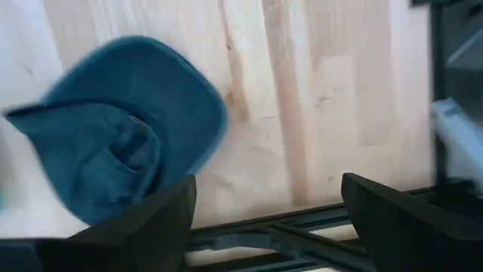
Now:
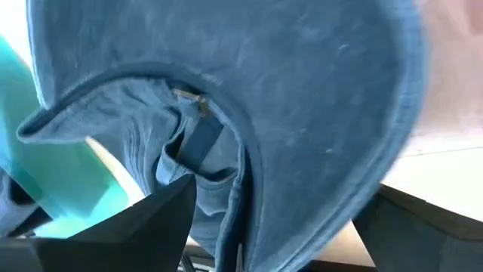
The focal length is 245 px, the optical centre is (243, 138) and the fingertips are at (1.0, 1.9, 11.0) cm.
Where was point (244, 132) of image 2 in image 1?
[163, 142]
